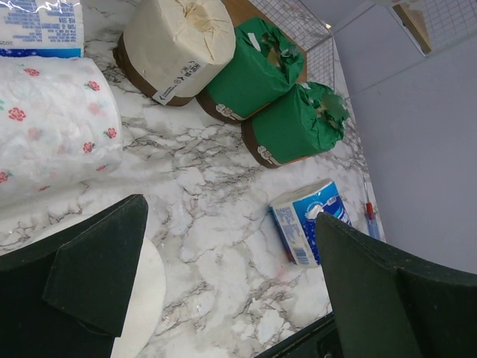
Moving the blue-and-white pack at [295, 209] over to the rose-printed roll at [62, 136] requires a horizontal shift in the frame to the left.
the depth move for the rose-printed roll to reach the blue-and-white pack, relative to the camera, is farther
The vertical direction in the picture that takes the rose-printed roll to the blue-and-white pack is down.
